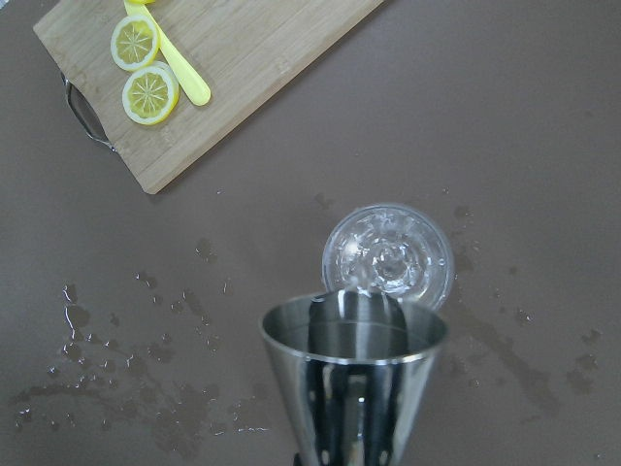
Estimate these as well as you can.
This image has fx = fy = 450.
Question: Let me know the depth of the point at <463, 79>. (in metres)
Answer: approx. 0.411m

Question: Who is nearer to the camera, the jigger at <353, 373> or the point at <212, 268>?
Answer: the jigger at <353, 373>

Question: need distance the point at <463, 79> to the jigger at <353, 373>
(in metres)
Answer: approx. 0.319m

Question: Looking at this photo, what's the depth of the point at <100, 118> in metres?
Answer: approx. 0.469m

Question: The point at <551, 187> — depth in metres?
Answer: approx. 0.390m

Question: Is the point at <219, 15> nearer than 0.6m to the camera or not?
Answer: yes

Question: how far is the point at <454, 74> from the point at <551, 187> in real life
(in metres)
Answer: approx. 0.133m

